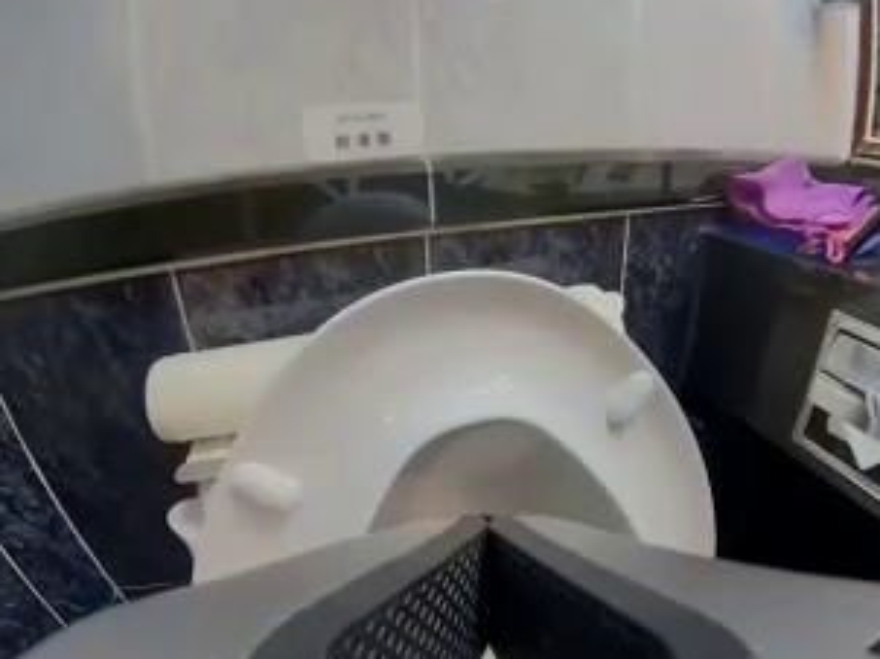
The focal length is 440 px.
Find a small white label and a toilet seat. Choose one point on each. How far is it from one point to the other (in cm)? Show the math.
Small white label: pixel (359, 129), depth: about 35.7 cm
Toilet seat: pixel (403, 357), depth: about 21.8 cm
Gap across the image: about 18.4 cm
Depth gap = 35.7 - 21.8 = 13.9 cm
Distance = sqrt(gap across the image^2 + depth gap^2) = sqrt(18.4^2 + 13.9^2) = 23.1 cm
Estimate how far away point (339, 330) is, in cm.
20.5
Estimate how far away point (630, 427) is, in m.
0.253
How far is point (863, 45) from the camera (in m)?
0.524
